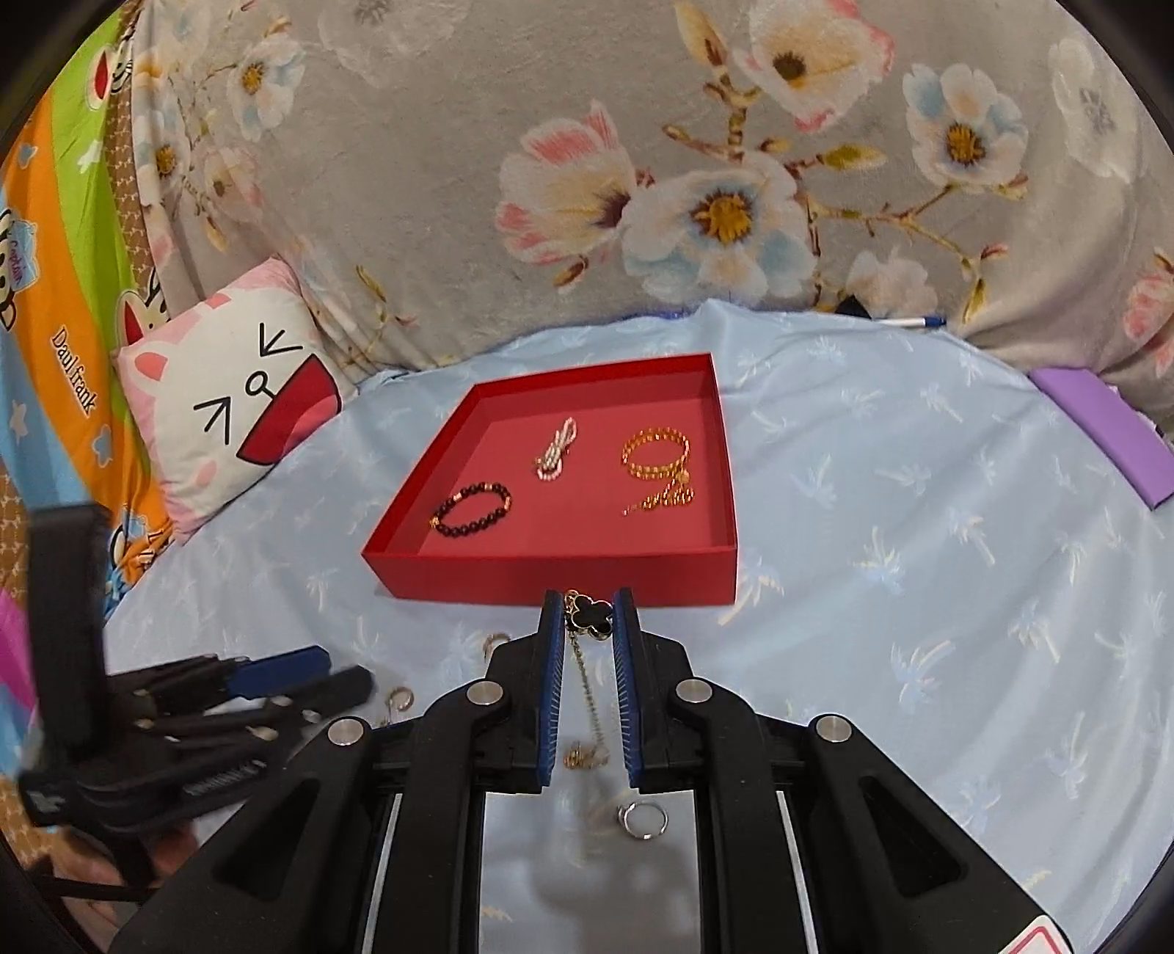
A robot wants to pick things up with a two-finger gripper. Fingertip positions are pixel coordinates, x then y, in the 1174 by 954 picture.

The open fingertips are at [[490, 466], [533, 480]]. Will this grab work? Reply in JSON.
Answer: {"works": false, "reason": "misses"}

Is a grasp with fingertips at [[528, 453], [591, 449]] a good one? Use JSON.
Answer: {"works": true}

